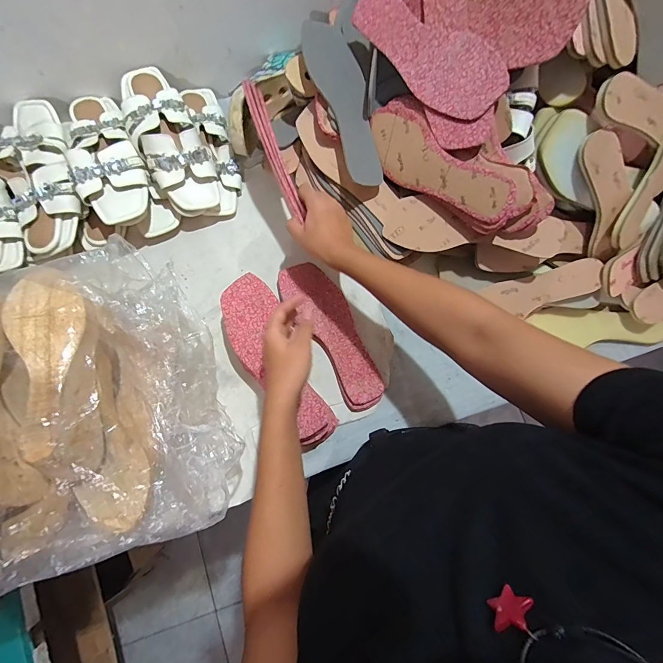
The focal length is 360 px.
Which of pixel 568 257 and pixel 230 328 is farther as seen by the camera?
pixel 568 257

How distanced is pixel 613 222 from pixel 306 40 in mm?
517

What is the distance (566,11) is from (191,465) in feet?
2.127

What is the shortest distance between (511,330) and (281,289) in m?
0.358

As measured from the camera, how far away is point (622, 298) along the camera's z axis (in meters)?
0.572

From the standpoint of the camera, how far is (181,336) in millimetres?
452

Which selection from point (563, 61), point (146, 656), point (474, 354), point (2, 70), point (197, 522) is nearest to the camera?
point (474, 354)

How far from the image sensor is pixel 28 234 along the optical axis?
0.551 meters

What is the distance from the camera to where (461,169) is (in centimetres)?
48.2

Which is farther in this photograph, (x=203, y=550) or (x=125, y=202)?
(x=203, y=550)

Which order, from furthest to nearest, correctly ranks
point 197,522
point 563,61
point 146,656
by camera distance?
point 146,656 → point 563,61 → point 197,522

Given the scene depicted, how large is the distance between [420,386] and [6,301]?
53.3cm

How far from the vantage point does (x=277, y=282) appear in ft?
1.940

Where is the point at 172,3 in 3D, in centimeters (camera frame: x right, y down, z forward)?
(-22.5, -46.2, 50.8)

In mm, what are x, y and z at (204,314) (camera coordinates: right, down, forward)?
(-210, -28, 594)

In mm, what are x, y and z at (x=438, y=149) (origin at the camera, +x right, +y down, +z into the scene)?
(147, -249, 494)

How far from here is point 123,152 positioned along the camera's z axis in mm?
553

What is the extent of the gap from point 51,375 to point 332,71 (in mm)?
532

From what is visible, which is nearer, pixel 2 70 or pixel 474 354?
pixel 474 354

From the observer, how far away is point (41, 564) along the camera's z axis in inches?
13.90

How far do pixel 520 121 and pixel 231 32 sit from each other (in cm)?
48.0

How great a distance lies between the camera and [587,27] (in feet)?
1.375

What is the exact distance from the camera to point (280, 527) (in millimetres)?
349
